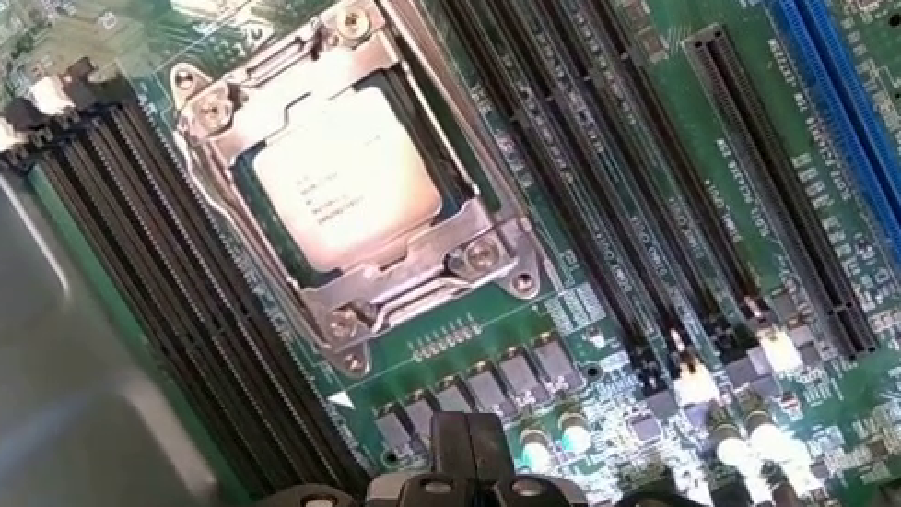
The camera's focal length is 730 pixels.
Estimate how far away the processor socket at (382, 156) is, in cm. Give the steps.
Physical span ≈ 7.7 cm
Opposite edges: (238, 238), (473, 105)
Span in the image = √((473 - 238)² + (238 - 105)²) = 270 px
Depth = focal length × physical span / span in the image = 730 × 7.7 / 270 = 20.8 cm
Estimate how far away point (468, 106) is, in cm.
19.0
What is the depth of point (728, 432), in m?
0.197
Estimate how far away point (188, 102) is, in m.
0.203
